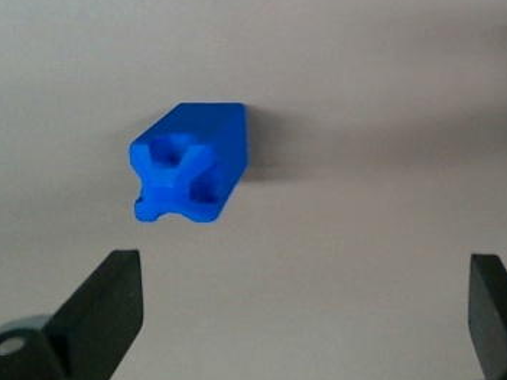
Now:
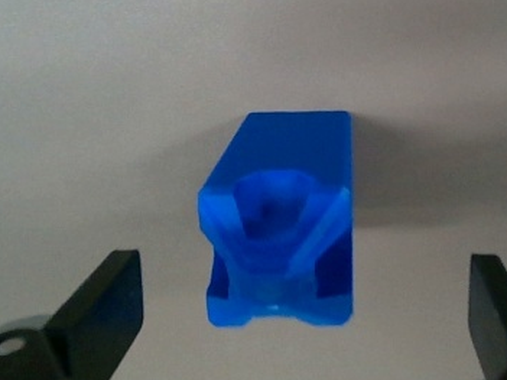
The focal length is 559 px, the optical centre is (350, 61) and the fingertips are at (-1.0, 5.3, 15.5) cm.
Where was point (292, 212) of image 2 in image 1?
[181, 156]
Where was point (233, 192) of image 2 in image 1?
[148, 144]
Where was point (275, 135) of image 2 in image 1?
[190, 116]
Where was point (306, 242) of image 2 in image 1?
[186, 171]
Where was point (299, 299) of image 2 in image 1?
[181, 202]
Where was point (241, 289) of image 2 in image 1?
[151, 197]
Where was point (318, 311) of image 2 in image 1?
[194, 210]
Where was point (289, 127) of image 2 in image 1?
[199, 112]
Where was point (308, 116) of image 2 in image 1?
[216, 105]
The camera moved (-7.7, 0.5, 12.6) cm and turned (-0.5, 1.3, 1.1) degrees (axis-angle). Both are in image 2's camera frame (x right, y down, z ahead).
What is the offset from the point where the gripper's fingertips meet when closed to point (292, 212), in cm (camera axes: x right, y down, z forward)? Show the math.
Same point in image 1: (181, 156)
Lens distortion: small
With the camera's turn undone = (181, 156) rotated by (0.5, -1.3, -1.1) degrees = (169, 155)
Disparity in x = 169 - 292 = -123 px
Pixels from centre = 169 - 350 = -181 px
Depth = (focal length · move right - pixels from centre · move ahead) / disparity = (559 · (-7.7) - (-181) · 12.6) / (-123) = (-4304.3 - (-2280.6)) / (-123) = -2023.7 / (-123) = 16.5 cm
Right of the camera = (x - centre x) · depth / focal length = (292 - 350) · 16.5 / 559 = -1.7 cm
Down from the camera = (y - centre y) · depth / focal length = (212 - 61) · 16.5 / 559 = 4.5 cm
Offset = (right, down, depth) - fingertips = (-1.7, 4.5, 16.5) - (-1.0, 5.3, 15.5) = (-0.7, -0.8, 1.0) cm
Is that point where the fingertips would close? maybe
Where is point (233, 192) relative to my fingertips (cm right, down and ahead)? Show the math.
Same point in image 1: (148, 144)
Lens distortion: small
With the camera's turn undone = (148, 144) rotated by (0.5, -1.3, -1.1) degrees = (135, 144)
Disparity in x = 135 - 233 = -98 px
Pixels from centre = 135 - 350 = -215 px
Depth = (focal length · move right - pixels from centre · move ahead) / disparity = (559 · (-7.7) - (-215) · 12.6) / (-98) = (-4304.3 - (-2709)) / (-98) = -1595.3 / (-98) = 16.3 cm
Right of the camera = (x - centre x) · depth / focal length = (233 - 350) · 16.3 / 559 = -3.4 cm
Down from the camera = (y - centre y) · depth / focal length = (192 - 61) · 16.3 / 559 = 3.8 cm
Offset = (right, down, depth) - fingertips = (-3.4, 3.8, 16.3) - (-1.0, 5.3, 15.5) = (-2.4, -1.5, 0.8) cm
Is that point where the fingertips would close? maybe
